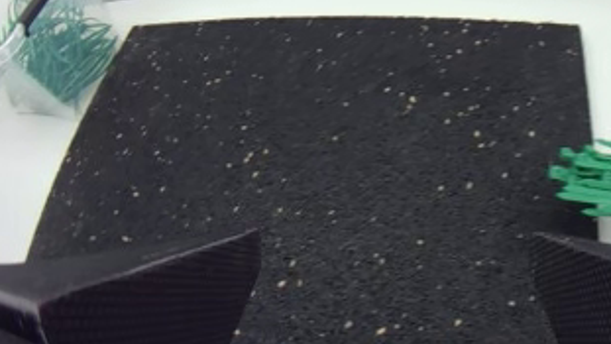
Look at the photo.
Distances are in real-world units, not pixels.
Query: Between the spot at <289, 242> and the spot at <537, 215>, how far is it?
Result: Roughly 20.9 cm
Query: I want to know how far the spot at <333, 236> is from the spot at <114, 105>.
Result: Roughly 34.8 cm
Query: How far does the spot at <144, 111> lie from the point of view of this shot?
Result: Roughly 51.7 cm
Query: Let me know the depth of the spot at <376, 252>.
Result: Roughly 35.6 cm
Query: I need the depth offset of the spot at <114, 105> relative to the spot at <333, 236>, please.
Result: Roughly 16.8 cm
Query: Checking: how far is the spot at <537, 215> from my camera right now?
Result: Roughly 32.4 cm
Query: Give me the depth of the spot at <289, 242>.
Result: Roughly 38.3 cm
Query: The spot at <539, 158> — depth?
Result: Roughly 34.4 cm
